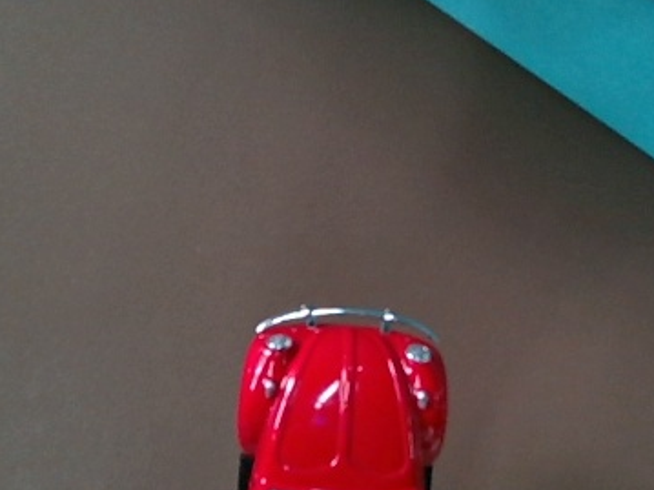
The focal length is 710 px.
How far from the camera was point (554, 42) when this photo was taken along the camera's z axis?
0.581 feet

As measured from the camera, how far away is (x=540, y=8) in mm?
163

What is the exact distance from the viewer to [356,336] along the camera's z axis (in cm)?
14.2

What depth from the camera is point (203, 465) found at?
0.20 meters

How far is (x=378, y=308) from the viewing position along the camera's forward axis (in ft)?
0.67

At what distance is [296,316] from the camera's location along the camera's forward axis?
0.653ft

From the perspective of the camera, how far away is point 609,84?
0.596 ft

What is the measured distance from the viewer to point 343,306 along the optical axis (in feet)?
0.66
